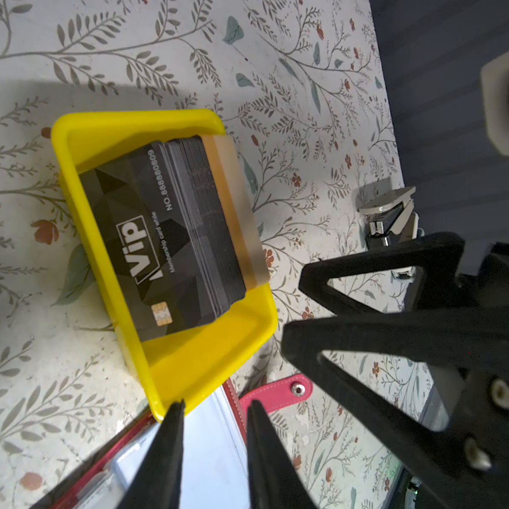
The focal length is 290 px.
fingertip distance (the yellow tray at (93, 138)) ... 11 centimeters
